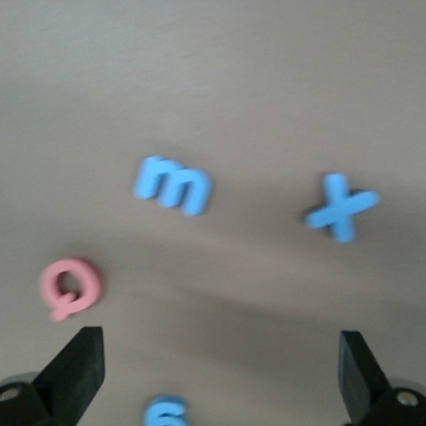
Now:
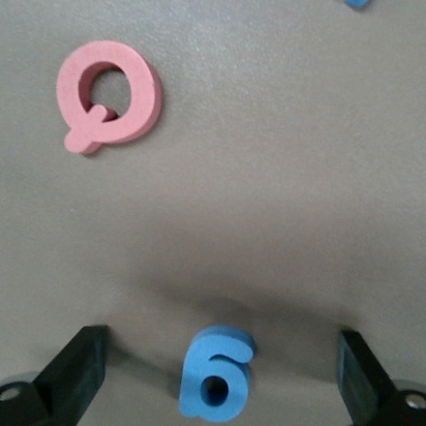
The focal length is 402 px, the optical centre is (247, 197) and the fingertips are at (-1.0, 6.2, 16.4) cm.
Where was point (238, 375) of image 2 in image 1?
[179, 423]
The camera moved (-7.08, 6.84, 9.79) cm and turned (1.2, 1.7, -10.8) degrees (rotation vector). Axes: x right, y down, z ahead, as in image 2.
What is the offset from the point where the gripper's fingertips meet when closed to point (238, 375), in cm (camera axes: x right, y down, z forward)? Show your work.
In image 1: (179, 423)
Lens distortion: small
With the camera's turn undone = (179, 423) rotated by (-1.2, -1.7, 10.8) degrees = (123, 418)
Parallax in x = 123 - 238 = -115 px
Pixels from centre = 123 - 247 = -124 px
Depth = (focal length · move right - pixels from centre · move ahead) / parallax = (402 · (-7.08) - (-124) · 9.79) / (-115) = (-2846.16 - (-1213.96)) / (-115) = -1632.2 / (-115) = 14.2 cm
Right of the camera = (x - centre x) · depth / focal length = (238 - 247) · 14.2 / 402 = -0.3 cm
Down from the camera = (y - centre y) · depth / focal length = (375 - 197) · 14.2 / 402 = 6.3 cm
From the fingertips = (right, down, depth) - fingertips = (-0.3, 6.3, 14.2) - (-1.0, 6.2, 16.4) = (0.7, 0.1, -2.2) cm
Would the fingertips close on that exact spot? yes
